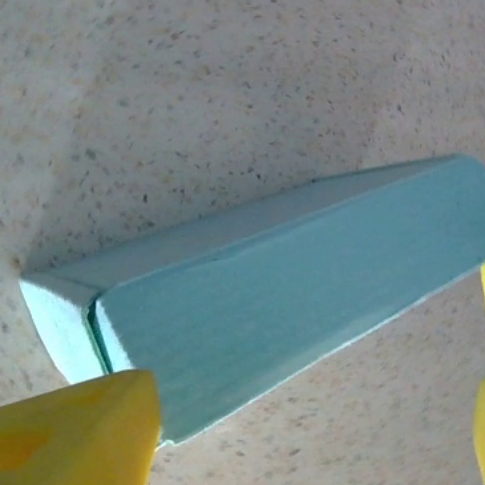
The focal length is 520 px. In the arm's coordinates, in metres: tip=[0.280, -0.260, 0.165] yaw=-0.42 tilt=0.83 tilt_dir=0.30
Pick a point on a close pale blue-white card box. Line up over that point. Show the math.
Close pale blue-white card box: pixel (226, 302)
Spot straight below the gripper: (215, 360)
Gap right in the picture ≈ 0.007 m
Gap up in the picture ≈ 0.012 m
Picture right, in the arm's axes = (cos(yaw), sin(yaw)) = (cos(-0.42), sin(-0.42)) = (0.913, -0.408)
Picture up, in the arm's axes = (-sin(yaw), cos(yaw)) = (0.408, 0.913)
Move = gap right * picture right + gap up * picture up = 0.007 * (0.913, -0.408) + 0.012 * (0.408, 0.913) = (0.011, 0.008) m
Target = tip + move = (0.280, -0.260) + (0.011, 0.008) = (0.291, -0.252) m
Length of the move = sqrt(0.011^2 + 0.008^2) = 0.014 m
Already lined up (within 0.02 m)? 0.014 < 0.02, so yes
